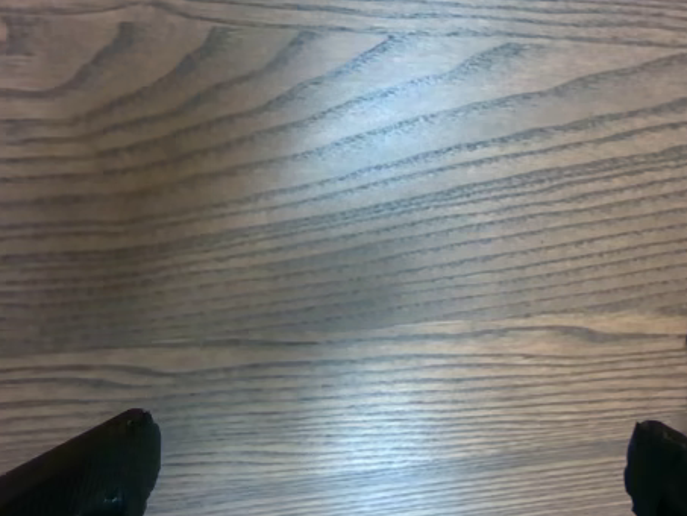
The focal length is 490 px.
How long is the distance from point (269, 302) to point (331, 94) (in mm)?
87

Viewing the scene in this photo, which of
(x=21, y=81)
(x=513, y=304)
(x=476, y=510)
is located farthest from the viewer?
(x=476, y=510)

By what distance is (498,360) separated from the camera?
227 mm

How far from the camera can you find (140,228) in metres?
0.197

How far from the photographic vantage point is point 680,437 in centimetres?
7.7

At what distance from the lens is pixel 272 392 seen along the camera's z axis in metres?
0.219

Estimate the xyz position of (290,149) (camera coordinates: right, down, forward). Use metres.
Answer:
(-0.020, -0.042, 0.196)

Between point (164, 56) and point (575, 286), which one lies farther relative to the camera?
point (575, 286)

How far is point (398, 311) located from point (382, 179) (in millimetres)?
58

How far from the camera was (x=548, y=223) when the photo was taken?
0.214 metres

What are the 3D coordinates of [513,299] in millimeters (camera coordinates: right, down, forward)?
(78, 19, 221)

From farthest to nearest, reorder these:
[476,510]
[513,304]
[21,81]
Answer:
[476,510]
[513,304]
[21,81]

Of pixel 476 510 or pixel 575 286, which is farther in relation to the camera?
pixel 476 510

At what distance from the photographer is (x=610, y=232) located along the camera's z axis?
218mm

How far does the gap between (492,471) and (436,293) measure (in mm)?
102

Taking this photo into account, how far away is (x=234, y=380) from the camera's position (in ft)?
0.708

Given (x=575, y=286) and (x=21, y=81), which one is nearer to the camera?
(x=21, y=81)

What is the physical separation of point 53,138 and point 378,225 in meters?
0.123

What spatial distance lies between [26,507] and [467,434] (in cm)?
20.4

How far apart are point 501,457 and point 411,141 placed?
0.162 metres

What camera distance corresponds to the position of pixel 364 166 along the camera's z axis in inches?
7.88

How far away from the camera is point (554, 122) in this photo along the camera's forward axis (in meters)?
0.203

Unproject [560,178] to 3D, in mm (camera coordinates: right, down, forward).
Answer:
(96, -35, 209)
